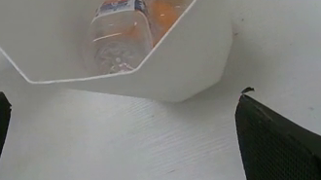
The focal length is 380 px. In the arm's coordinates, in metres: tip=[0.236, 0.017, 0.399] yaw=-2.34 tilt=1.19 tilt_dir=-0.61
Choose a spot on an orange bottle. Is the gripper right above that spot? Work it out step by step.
Orange bottle: at (165, 6)
Spot straight below the gripper: (240, 150)
Gap right in the image ≈ -0.066 m
Gap up in the image ≈ 0.169 m
Image right, in the arm's axes = (cos(yaw), sin(yaw)) = (cos(-2.34), sin(-2.34)) = (-0.696, -0.718)
Image up, in the arm's axes = (-sin(yaw), cos(yaw)) = (0.718, -0.696)
Move = gap right × image right + gap up × image up = -0.066 × (-0.696, -0.718) + 0.169 × (0.718, -0.696) = (0.167, -0.070) m
Target = tip + move = (0.236, 0.017) + (0.167, -0.070) = (0.403, -0.053) m
Distance to move = √(0.167² + (-0.070)²) = 0.181 m
Lined up (within 0.02 m)? 0.181 ≥ 0.02, so no
